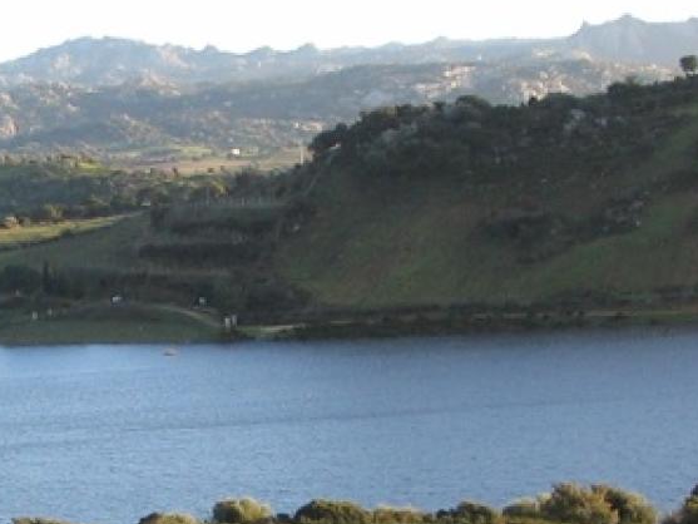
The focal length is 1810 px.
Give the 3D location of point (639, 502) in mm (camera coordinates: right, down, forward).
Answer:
(7895, 6606, 51108)

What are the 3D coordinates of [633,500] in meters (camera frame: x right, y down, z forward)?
(7.73, 6.58, 51.12)

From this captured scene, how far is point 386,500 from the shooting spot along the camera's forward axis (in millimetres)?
59059

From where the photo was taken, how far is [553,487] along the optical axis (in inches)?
2274

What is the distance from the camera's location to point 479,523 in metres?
50.0

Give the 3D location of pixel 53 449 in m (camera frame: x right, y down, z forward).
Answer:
(-12.14, 7.72, 73.56)

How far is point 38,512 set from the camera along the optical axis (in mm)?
59387

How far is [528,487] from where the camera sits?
197 ft

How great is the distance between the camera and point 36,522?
50.5 metres

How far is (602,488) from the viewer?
52.6 metres

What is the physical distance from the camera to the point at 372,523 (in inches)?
1989

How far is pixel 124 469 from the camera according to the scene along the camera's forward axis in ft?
224
